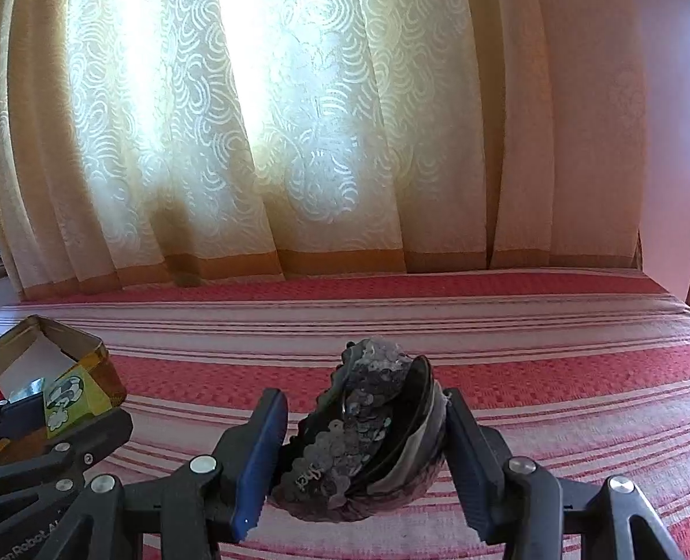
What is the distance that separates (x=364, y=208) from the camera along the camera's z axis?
394 mm

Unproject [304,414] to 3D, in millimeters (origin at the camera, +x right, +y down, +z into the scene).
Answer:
(-28, 90, 227)

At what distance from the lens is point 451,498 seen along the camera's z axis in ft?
0.509

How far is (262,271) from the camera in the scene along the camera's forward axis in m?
0.438

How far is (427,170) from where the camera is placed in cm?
38.1

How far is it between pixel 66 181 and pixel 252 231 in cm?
30.2

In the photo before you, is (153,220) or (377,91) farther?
(153,220)

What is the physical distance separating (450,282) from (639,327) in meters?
0.226

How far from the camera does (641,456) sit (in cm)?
14.4

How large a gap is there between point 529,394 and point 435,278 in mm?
210

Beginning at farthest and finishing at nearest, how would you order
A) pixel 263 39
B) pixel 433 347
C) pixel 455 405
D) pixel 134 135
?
pixel 134 135, pixel 263 39, pixel 433 347, pixel 455 405

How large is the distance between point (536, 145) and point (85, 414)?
17.80 inches

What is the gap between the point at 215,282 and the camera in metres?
0.452

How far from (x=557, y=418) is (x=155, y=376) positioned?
1.053 ft

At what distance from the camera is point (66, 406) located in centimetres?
12.7

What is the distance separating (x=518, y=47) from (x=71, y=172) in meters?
0.575

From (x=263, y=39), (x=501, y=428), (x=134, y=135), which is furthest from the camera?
(x=134, y=135)

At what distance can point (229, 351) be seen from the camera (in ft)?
0.997

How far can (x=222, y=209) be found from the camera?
15.67 inches

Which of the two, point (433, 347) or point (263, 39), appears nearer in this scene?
point (433, 347)

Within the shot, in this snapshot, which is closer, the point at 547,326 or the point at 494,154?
the point at 547,326

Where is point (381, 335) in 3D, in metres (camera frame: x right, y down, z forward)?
(0.032, 0.049, 0.311)

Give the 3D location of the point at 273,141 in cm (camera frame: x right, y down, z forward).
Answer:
(-8.2, -15.9, 38.1)
